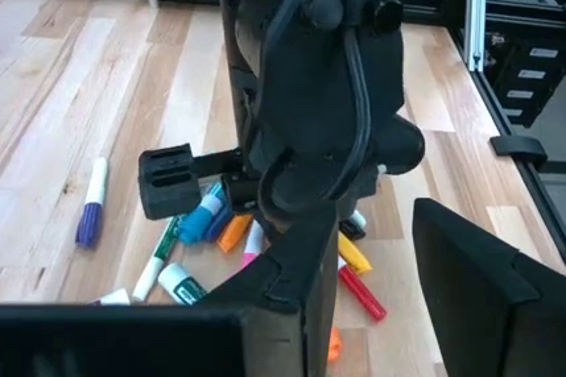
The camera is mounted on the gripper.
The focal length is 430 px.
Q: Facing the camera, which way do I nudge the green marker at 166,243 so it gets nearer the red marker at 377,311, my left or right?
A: left
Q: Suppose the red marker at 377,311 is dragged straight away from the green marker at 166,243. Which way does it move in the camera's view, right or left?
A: right
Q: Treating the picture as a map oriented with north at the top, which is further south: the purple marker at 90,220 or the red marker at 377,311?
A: the red marker
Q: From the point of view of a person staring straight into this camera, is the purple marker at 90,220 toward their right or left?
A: right
